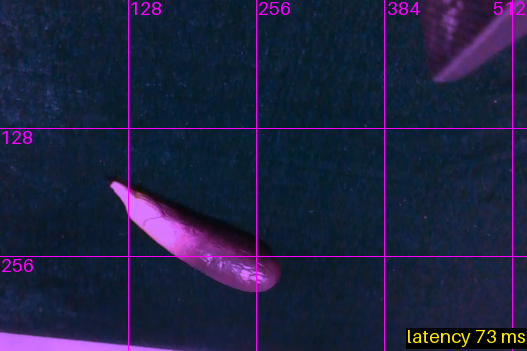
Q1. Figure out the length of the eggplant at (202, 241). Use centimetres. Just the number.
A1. 18

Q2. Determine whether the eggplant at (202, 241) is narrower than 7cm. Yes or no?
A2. yes

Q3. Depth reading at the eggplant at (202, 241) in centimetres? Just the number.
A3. 48

